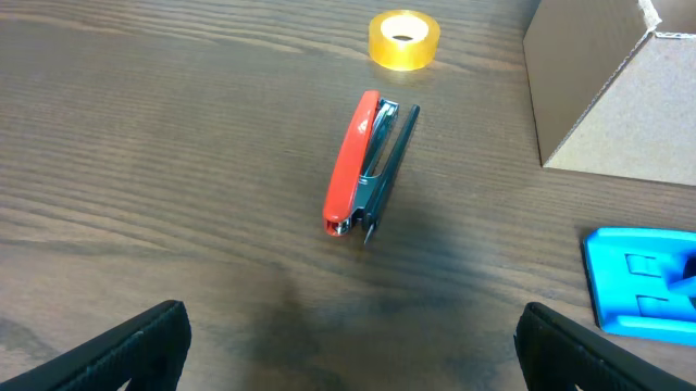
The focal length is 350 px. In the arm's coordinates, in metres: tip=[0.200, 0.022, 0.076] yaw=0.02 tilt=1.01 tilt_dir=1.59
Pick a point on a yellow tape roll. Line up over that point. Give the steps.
Yellow tape roll: at (405, 30)
Spot straight below the gripper: (347, 361)
Gap right in the image ≈ 0.042 m
Gap up in the image ≈ 0.239 m
Image right, in the arm's axes = (cos(yaw), sin(yaw)) = (cos(0.02), sin(0.02)) = (1.000, 0.020)
Image up, in the arm's axes = (-sin(yaw), cos(yaw)) = (-0.020, 1.000)
Move = gap right × image right + gap up × image up = 0.042 × (1.000, 0.020) + 0.239 × (-0.020, 1.000) = (0.037, 0.240) m
New position = tip + move = (0.200, 0.022) + (0.037, 0.240) = (0.237, 0.262) m
Length of the move = √(0.037² + 0.240²) = 0.243 m
Lined up before the move (within 0.02 m)? 0.243 ≥ 0.02, so no
